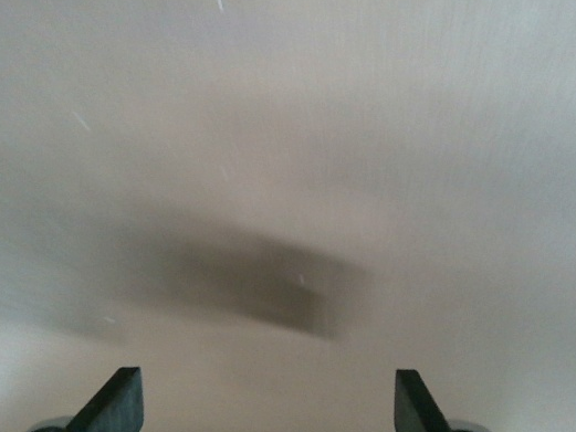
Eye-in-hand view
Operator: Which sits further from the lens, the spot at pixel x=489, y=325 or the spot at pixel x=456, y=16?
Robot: the spot at pixel x=489, y=325
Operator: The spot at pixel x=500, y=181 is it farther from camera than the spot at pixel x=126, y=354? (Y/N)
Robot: N
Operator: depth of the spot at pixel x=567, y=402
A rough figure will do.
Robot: about 205 mm
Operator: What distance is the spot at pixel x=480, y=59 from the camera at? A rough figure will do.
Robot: about 133 mm
